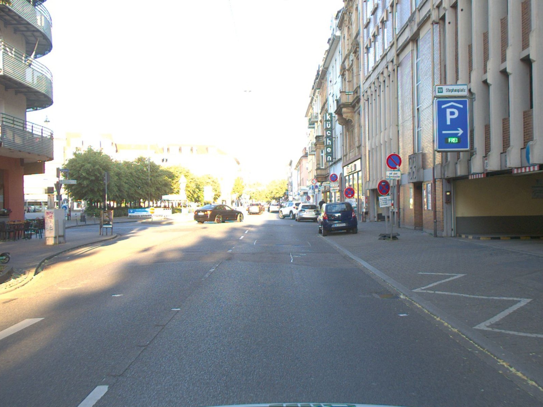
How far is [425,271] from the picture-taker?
12.0 meters

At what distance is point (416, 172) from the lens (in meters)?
23.9

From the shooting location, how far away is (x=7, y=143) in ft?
75.2

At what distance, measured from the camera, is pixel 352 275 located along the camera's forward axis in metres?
12.1

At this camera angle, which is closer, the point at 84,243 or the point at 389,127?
the point at 84,243

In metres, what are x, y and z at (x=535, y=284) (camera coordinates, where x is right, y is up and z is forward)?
(4.57, -1.34, 9.38)

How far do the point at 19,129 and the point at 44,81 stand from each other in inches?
99.6

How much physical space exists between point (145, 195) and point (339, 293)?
71.9 metres

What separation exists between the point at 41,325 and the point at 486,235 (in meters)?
15.8

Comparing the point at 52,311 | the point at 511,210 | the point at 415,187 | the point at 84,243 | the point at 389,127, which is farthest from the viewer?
the point at 389,127

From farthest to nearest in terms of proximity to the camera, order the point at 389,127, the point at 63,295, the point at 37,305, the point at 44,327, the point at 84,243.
the point at 389,127, the point at 84,243, the point at 63,295, the point at 37,305, the point at 44,327

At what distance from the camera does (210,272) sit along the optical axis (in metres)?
12.0

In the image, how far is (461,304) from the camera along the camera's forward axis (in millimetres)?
8423

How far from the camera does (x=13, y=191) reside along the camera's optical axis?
2645 cm

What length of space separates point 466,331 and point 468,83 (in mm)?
13398

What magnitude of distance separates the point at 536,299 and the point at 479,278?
2213 millimetres

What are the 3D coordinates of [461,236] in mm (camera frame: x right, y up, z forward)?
(7106, -1193, 20383)

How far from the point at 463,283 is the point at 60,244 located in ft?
58.1

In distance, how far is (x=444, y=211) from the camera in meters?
20.9

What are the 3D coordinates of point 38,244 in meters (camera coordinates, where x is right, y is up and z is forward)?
(-9.45, -1.60, 22.46)

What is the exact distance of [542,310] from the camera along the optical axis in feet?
24.8

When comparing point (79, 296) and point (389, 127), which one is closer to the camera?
point (79, 296)

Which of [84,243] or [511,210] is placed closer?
[511,210]
